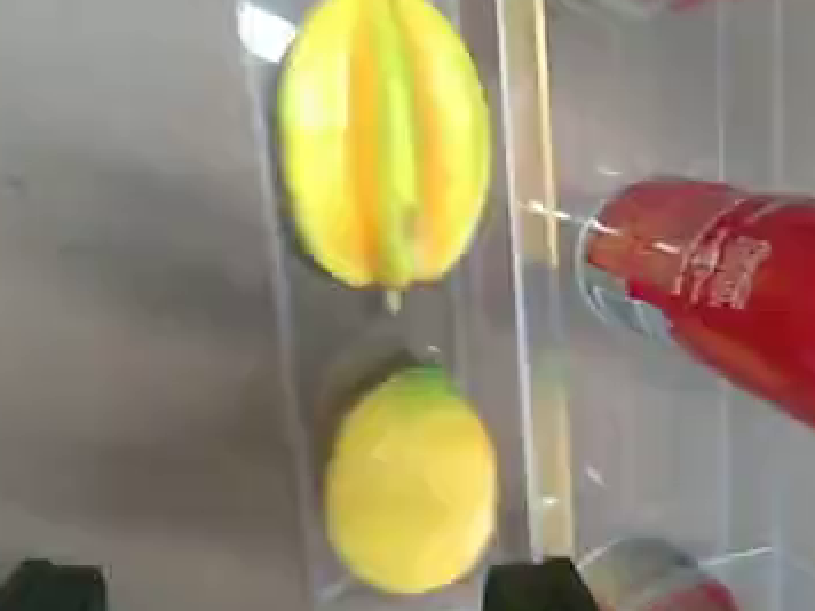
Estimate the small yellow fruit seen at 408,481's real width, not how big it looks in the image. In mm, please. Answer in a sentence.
Side to side, the width of the small yellow fruit seen at 408,481 is about 63 mm.

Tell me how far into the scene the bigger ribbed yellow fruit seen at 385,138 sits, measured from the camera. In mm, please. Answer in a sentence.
Measured from the camera, the bigger ribbed yellow fruit seen at 385,138 is 277 mm away.

